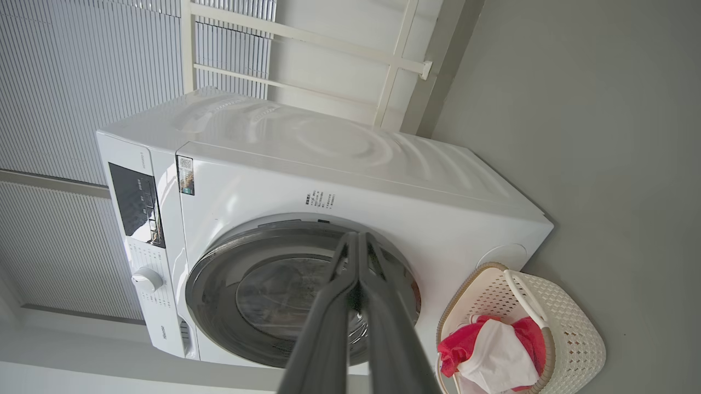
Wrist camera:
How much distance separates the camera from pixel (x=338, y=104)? Around 131 centimeters.
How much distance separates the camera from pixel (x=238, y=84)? Around 123 centimeters.
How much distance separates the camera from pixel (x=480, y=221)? Around 50 centimeters.
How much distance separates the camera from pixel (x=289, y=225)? Around 45 centimeters.
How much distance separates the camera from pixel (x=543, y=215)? Around 55 centimeters.
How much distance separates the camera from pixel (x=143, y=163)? Around 41 centimeters.
